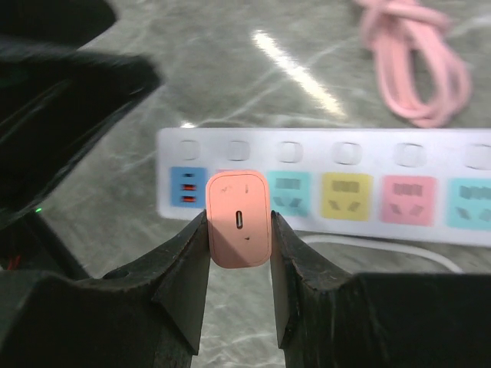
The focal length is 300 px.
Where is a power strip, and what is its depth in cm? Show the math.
Location: (410, 184)
Endpoints: (323, 231), (324, 129)
Span in the image = sqrt((324 - 323)^2 + (231 - 129)^2) = 102 px
True span ≈ 7.6 cm
Depth = focal length * true span / span in the image = 300 * 7.6 / 102 = 22.4 cm
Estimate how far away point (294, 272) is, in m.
0.079
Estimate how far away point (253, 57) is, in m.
0.259
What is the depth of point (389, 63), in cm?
21.7
